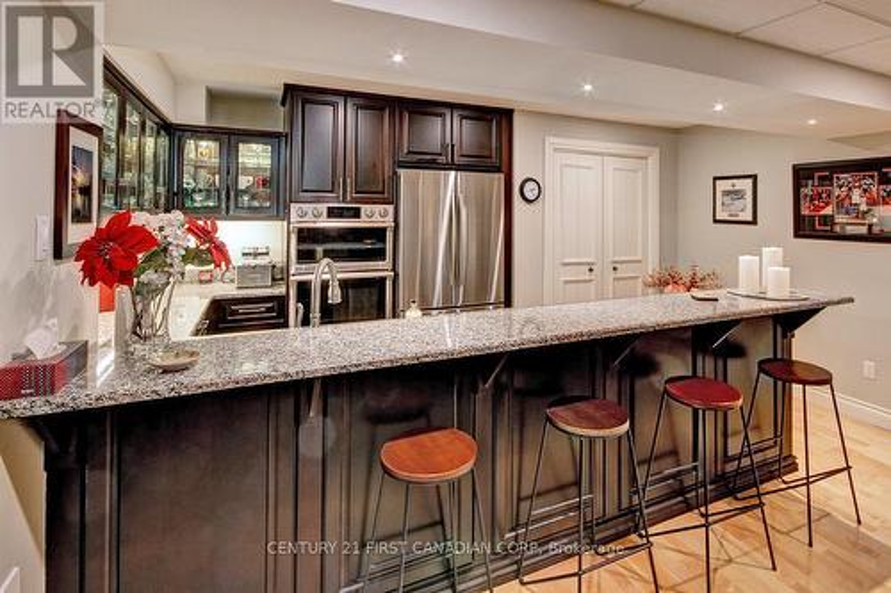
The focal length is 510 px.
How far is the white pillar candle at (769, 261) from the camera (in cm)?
288.5
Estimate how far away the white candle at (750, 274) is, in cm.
292.6
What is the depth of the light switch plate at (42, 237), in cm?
143.3
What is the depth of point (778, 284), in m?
2.799
